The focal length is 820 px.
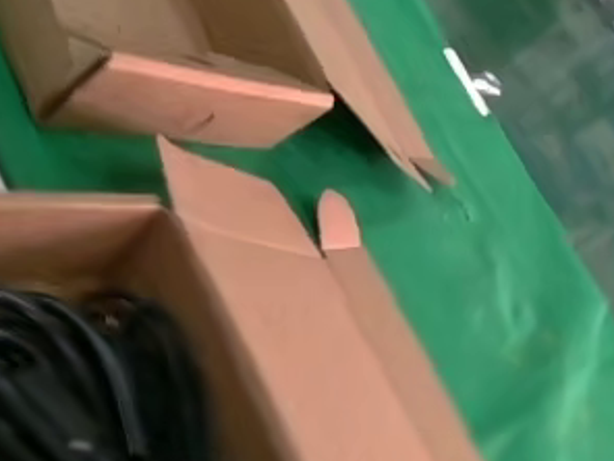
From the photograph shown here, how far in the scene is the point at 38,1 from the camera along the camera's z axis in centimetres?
34.8

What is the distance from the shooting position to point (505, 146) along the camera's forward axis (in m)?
0.797

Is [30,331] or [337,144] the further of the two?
[337,144]

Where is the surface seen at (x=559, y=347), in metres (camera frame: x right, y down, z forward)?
(0.186, 0.090, 0.639)

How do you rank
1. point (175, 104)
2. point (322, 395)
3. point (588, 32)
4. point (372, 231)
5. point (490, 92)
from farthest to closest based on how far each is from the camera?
point (588, 32) → point (490, 92) → point (372, 231) → point (175, 104) → point (322, 395)

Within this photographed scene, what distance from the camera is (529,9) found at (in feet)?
14.349

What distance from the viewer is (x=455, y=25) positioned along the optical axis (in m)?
3.498

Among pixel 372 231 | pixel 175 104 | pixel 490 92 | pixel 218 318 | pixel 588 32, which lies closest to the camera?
pixel 218 318

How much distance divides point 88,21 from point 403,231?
25.0cm

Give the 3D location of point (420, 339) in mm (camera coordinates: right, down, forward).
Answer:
(67, 67, 505)

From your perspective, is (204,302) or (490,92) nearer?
(204,302)

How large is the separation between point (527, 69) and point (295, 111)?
139.28 inches

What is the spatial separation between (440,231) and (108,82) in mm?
324

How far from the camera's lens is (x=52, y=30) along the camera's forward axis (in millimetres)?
343

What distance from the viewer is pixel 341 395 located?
0.387 meters

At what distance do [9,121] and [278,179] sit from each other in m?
0.181

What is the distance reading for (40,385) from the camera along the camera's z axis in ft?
0.845

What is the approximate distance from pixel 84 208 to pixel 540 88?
3719 mm

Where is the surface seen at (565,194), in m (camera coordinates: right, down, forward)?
(0.957, -0.124, 3.303)

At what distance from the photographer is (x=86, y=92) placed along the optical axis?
1.162ft

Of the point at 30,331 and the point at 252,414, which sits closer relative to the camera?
the point at 30,331

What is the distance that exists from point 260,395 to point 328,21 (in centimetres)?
43.4

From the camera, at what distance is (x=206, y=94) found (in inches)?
15.81
